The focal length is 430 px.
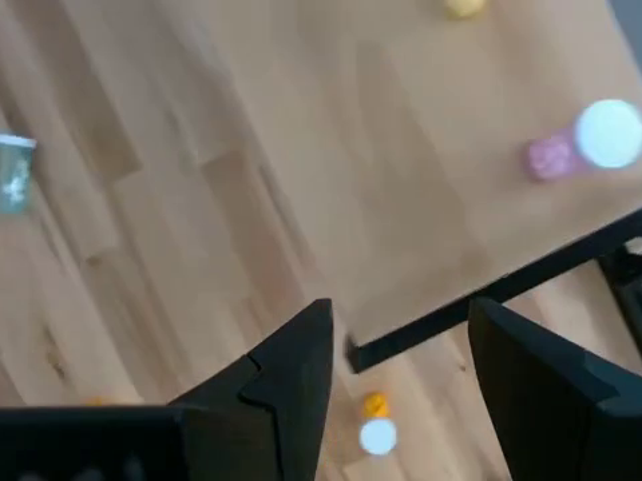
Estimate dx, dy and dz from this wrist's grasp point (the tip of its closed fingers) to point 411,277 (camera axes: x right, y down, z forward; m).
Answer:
(0.025, 0.001, 0.115)

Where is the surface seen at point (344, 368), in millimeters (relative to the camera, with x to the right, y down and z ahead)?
(21, 111, 378)

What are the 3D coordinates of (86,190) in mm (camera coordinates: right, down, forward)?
(-199, -43, 390)

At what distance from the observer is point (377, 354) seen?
19.5 cm

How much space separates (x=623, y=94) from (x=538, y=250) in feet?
0.311

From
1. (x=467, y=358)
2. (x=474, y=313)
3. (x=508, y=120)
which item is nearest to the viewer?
(x=474, y=313)

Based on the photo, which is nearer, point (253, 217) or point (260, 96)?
point (260, 96)

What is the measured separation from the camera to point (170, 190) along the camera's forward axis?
385 mm

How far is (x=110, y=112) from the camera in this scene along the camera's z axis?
0.387 m

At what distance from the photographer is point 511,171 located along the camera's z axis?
0.219m

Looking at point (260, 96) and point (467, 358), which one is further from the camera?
point (467, 358)

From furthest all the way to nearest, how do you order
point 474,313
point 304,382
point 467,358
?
1. point 467,358
2. point 474,313
3. point 304,382

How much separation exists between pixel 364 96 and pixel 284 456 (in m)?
0.193

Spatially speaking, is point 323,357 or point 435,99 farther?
point 435,99

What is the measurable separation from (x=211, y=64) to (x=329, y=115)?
0.663ft

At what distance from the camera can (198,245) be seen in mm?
384

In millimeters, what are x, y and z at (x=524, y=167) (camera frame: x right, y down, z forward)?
(107, -38, 217)

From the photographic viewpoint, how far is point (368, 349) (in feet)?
0.640

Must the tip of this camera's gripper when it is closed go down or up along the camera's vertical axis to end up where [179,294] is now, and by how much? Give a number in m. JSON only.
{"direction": "down", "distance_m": 0.028}

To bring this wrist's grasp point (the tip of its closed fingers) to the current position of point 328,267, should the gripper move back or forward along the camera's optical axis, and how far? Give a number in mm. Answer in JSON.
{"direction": "forward", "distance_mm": 119}

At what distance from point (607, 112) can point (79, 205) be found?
394 mm

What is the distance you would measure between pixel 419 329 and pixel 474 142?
0.103m

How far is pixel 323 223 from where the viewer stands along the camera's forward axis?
0.226 m

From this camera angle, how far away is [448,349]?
1.215 feet

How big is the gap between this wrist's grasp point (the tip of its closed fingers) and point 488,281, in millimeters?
130

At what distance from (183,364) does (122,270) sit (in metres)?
0.096

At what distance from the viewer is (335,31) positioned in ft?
0.736
